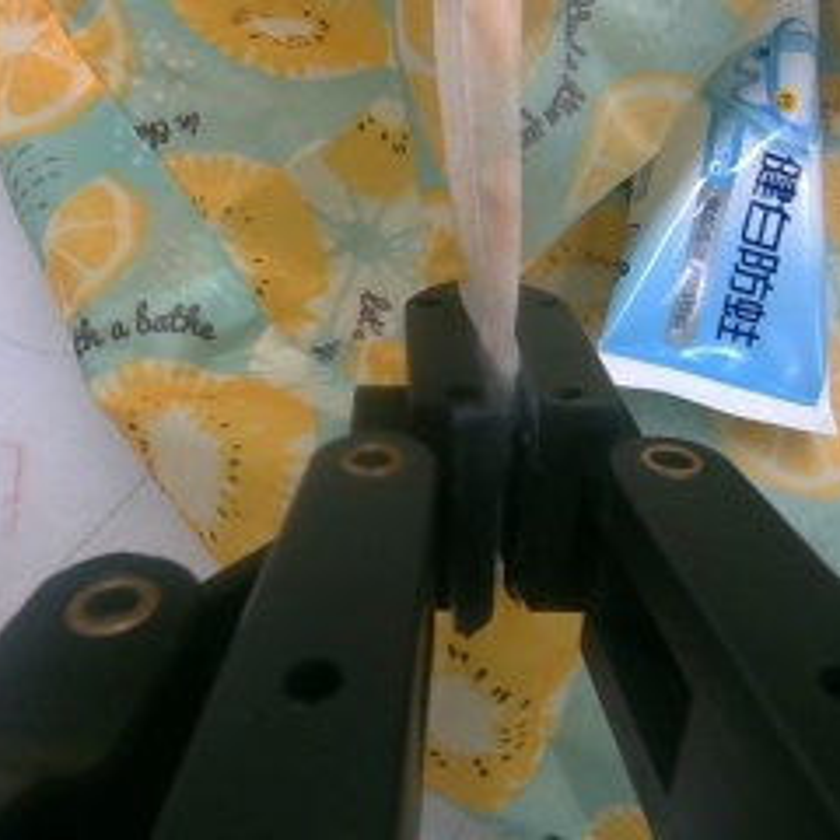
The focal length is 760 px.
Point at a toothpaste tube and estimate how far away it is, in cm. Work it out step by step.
Position in the image: (719, 316)
Endpoints: (630, 225), (819, 218)
Apparent span = sqrt((819 - 630)^2 + (225 - 218)^2) = 189 px
Actual span: about 4.2 cm
Depth = focal length * actual span / apparent span = 760 * 4.2 / 189 = 16.9 cm
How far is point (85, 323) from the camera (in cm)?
15.4
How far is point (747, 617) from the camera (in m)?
0.059
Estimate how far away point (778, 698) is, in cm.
5.2
